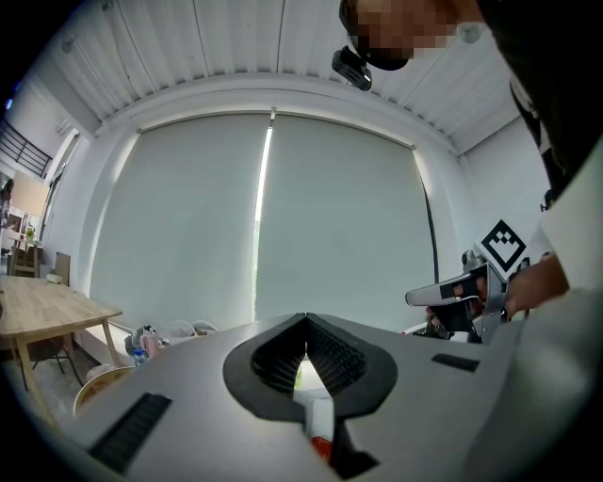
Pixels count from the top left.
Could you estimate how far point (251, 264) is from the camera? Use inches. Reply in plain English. 35.6in or so.
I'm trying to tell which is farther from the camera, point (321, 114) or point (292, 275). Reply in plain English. Point (321, 114) is more distant.
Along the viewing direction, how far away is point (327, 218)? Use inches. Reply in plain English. About 38.9in from the camera.
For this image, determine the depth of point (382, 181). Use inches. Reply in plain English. It's 45.1in away.
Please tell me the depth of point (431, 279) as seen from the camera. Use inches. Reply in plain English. It's roughly 43.1in from the lens.
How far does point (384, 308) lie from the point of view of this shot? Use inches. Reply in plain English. Depth: 37.7in.
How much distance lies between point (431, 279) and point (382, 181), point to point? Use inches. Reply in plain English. Looks like 41.9in.
